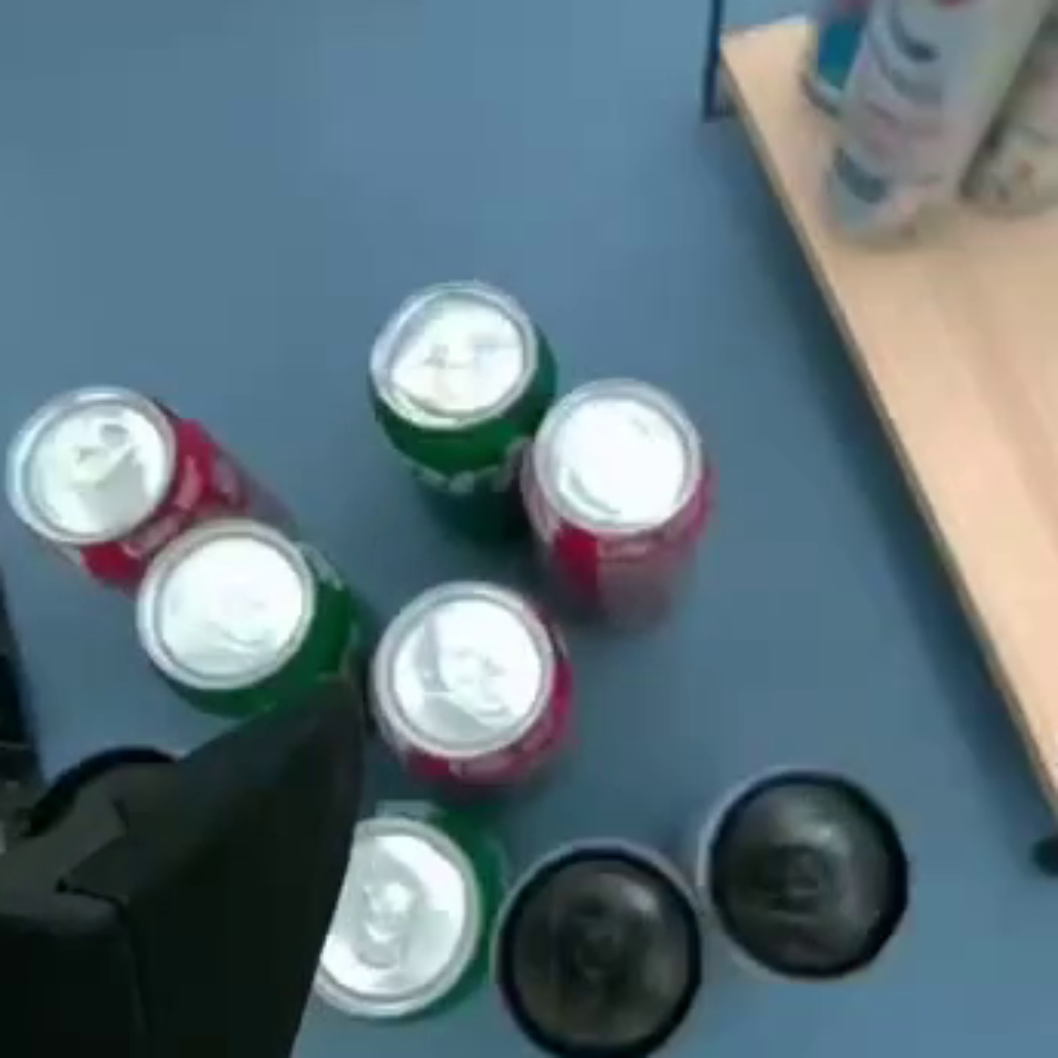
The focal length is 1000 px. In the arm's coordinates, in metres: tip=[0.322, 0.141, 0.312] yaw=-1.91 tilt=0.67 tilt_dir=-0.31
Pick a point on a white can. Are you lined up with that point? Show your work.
White can: at (945, 47)
Spot straight below the gripper: (680, 843)
Offset right in the image ≈ 0.087 m
Offset up in the image ≈ 0.246 m
Image right, in the arm's axes = (cos(yaw), sin(yaw)) = (cos(-1.91), sin(-1.91)) = (-0.333, -0.943)
Image up, in the arm's axes = (-sin(yaw), cos(yaw)) = (0.943, -0.333)
Move = offset right × image right + offset up × image up = 0.087 × (-0.333, -0.943) + 0.246 × (0.943, -0.333) = (0.203, -0.164) m
New position = tip + move = (0.322, 0.141) + (0.203, -0.164) = (0.525, -0.023) m
Distance to move = √(0.203² + (-0.164)²) = 0.261 m
Lined up (within 0.02 m)? 0.261 ≥ 0.02, so no
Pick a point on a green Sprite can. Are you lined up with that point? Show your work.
Green Sprite can: at (407, 958)
Spot straight below the gripper: (680, 843)
Offset right in the image ≈ -0.080 m
Offset up in the image ≈ -0.037 m
Image right, in the arm's axes = (cos(yaw), sin(yaw)) = (cos(-1.91), sin(-1.91)) = (-0.333, -0.943)
Image up, in the arm's axes = (-sin(yaw), cos(yaw)) = (0.943, -0.333)
Move = offset right × image right + offset up × image up = -0.080 × (-0.333, -0.943) + (-0.037) × (0.943, -0.333) = (-0.008, 0.088) m
New position = tip + move = (0.322, 0.141) + (-0.008, 0.088) = (0.314, 0.229) m
Distance to move = √((-0.008)² + 0.088²) = 0.088 m
Lined up (within 0.02 m)? 0.088 ≥ 0.02, so no
